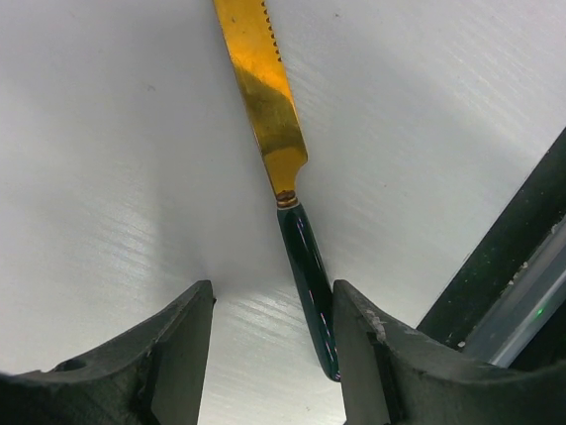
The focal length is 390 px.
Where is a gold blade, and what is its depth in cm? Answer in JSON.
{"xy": [248, 35], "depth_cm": 11.5}
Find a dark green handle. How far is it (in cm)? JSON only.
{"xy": [311, 277], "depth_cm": 14.4}
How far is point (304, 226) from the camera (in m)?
0.139
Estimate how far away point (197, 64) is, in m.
0.121
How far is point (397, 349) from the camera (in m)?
0.082
